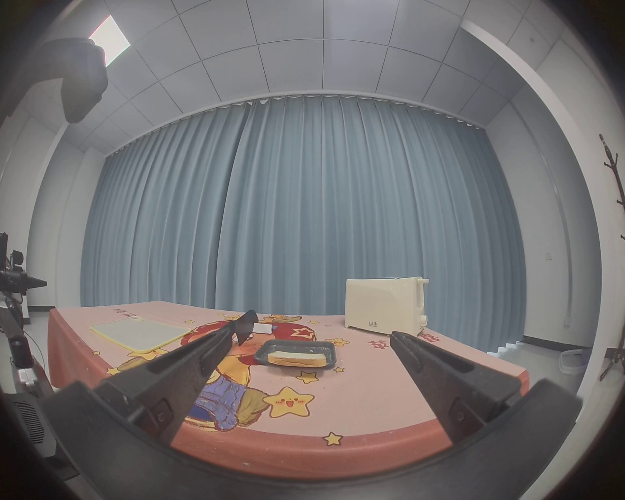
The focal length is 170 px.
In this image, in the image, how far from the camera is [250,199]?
1265 millimetres

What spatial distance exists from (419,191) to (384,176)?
13.06 inches

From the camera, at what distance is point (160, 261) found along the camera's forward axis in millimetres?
1228

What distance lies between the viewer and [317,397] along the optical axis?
18.6 centimetres

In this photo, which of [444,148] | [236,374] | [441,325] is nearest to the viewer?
[236,374]

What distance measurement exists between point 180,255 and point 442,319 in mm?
2256

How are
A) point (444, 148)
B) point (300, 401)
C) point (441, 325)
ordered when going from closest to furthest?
point (300, 401) < point (441, 325) < point (444, 148)

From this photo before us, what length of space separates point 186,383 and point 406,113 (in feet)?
7.622

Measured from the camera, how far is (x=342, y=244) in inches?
47.71

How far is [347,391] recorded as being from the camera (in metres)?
0.199

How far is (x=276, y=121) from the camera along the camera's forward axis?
1420 millimetres

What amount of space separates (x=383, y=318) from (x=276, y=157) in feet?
4.682

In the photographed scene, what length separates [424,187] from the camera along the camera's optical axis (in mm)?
1255

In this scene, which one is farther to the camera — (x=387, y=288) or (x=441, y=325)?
(x=441, y=325)

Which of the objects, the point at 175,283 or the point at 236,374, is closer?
the point at 236,374

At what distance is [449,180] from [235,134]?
6.947ft

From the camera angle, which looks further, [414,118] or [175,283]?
[414,118]

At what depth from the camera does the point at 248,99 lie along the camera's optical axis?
1.469 metres

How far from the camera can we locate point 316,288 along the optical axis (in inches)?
45.83

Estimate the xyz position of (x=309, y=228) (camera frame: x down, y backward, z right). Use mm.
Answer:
(-153, -1236, -25)

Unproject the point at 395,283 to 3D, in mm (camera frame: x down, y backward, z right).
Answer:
(90, -419, 222)

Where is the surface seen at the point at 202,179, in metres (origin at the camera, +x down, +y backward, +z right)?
(-0.658, -1.341, -1.027)

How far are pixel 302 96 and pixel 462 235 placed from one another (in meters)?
2.138
